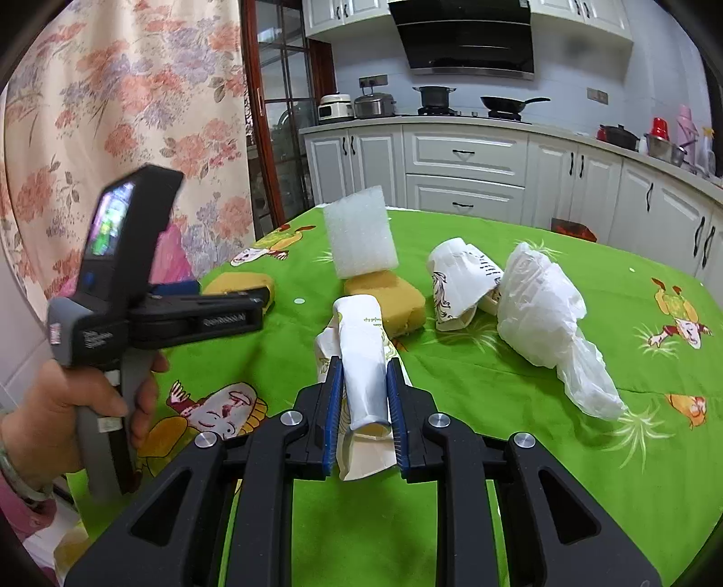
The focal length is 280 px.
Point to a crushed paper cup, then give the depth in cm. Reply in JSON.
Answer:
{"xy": [363, 361], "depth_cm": 12.2}

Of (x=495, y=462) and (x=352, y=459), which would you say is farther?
(x=352, y=459)

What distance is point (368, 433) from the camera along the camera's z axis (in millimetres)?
104

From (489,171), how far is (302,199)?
1.513m

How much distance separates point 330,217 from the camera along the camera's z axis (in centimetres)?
22.0

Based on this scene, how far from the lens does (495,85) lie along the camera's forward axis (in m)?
1.354

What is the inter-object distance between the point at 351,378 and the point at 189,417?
0.150 m

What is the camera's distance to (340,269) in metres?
0.223

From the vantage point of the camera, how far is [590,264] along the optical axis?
0.275 m

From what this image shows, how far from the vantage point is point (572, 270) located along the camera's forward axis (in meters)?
0.268

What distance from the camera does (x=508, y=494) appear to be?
0.052 metres

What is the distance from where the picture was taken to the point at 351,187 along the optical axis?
72.74 inches

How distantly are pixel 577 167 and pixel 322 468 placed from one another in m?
1.693

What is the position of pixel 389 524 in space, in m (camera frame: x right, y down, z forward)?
(0.014, 0.116, 0.107)

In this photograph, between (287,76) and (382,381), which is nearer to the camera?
(382,381)

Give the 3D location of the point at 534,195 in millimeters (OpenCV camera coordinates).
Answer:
(962, -577, 1272)

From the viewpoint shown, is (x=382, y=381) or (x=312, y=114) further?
(x=312, y=114)

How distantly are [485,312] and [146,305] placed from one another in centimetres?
24.4
